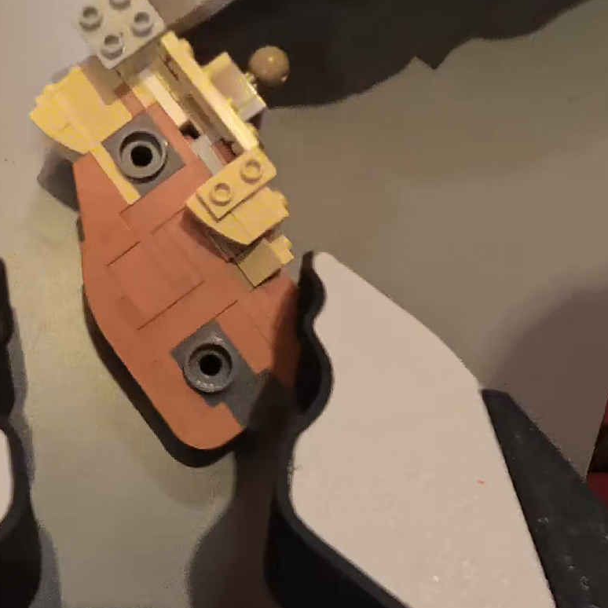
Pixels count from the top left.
Is point [456, 50] nearer to the point the photo was taken from than point [177, 167]?
A. No
B. Yes

A

If I'm looking through this camera, how far away is point [146, 278]?
A. 138 mm
B. 295 mm
C. 632 mm

A

Measure the straight-line distance from point [364, 71] to the part-built lego model at [164, 260].
A. 97 mm
B. 199 mm
C. 408 mm
D. 836 mm

A

